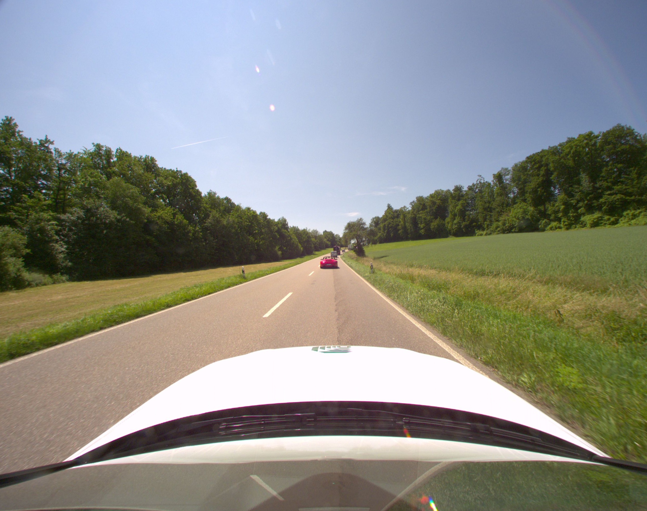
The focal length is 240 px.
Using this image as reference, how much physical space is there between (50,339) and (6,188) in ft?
162

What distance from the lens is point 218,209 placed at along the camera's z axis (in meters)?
73.8

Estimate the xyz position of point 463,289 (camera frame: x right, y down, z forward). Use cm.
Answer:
(562, 143, 1001)

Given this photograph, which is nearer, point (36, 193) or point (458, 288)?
point (458, 288)

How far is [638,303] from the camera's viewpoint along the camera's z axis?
185 inches

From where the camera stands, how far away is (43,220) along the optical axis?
33.5m

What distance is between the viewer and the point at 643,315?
4.34m

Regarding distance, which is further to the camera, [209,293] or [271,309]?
[209,293]

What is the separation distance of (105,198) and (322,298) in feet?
167

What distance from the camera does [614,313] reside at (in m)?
4.89

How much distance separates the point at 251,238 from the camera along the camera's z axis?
77228mm

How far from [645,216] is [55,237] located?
132 metres

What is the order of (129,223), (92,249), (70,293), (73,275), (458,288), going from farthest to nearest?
(129,223), (92,249), (73,275), (70,293), (458,288)

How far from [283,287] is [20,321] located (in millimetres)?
10167

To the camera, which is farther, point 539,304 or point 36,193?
point 36,193

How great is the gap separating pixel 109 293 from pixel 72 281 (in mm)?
24694

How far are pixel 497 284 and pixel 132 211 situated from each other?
5281 centimetres

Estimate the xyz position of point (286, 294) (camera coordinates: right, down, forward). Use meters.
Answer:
(-1.59, 1.55, 9.36)

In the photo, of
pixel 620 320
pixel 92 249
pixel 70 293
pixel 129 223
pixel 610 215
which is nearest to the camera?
pixel 620 320

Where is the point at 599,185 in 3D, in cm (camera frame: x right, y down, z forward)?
(8940, -2250, 7975)

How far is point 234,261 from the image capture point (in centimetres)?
7206

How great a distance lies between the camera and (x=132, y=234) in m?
43.7

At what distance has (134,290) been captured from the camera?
59.1 ft
